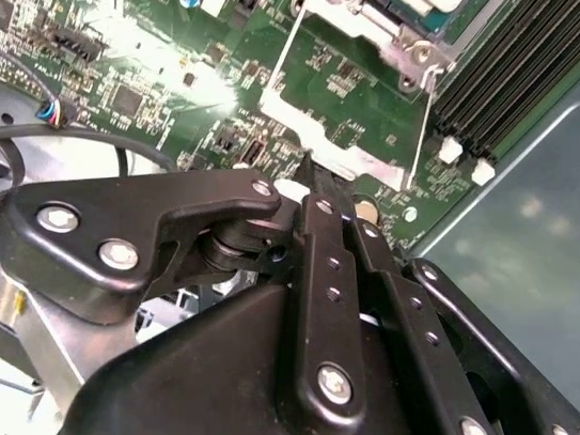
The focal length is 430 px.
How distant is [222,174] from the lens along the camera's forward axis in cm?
11.2

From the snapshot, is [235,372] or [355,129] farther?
[355,129]

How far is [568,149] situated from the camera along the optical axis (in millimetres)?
176

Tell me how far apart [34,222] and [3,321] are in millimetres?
22

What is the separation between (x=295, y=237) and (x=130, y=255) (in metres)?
0.046

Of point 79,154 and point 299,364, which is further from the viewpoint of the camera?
point 79,154

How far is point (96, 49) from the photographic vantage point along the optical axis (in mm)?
174

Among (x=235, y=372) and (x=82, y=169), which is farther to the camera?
(x=82, y=169)

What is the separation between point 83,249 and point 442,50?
6.35 inches

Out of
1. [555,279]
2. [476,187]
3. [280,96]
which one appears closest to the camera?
[555,279]

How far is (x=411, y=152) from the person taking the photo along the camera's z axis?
0.662ft

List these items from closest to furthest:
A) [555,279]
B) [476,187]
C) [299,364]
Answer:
[299,364], [555,279], [476,187]

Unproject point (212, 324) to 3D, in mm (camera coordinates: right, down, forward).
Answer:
(-13, 18, 71)

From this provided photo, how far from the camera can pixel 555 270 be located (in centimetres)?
15.8

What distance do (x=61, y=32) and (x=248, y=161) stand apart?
0.091 meters

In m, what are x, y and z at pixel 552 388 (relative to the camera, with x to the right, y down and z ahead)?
(0.059, 0.038, 0.096)

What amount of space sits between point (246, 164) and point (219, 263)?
0.088m

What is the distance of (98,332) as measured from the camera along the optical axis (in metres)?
0.069

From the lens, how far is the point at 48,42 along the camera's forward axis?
0.564ft

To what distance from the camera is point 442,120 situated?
7.27 inches

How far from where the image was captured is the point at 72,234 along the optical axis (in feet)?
0.224

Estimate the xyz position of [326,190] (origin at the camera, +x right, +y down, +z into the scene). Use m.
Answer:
(0.012, -0.009, 0.142)
